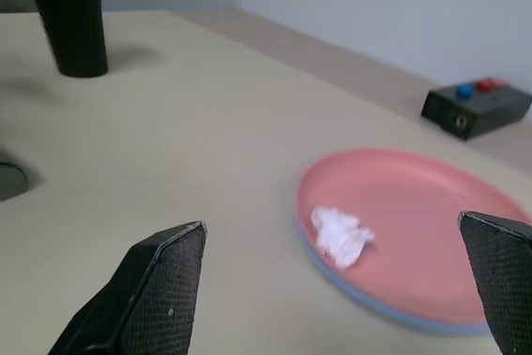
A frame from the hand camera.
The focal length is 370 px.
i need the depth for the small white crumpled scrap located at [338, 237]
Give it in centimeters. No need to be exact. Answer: 28 cm from the camera.
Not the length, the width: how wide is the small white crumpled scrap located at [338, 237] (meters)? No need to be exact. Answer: About 0.05 m.
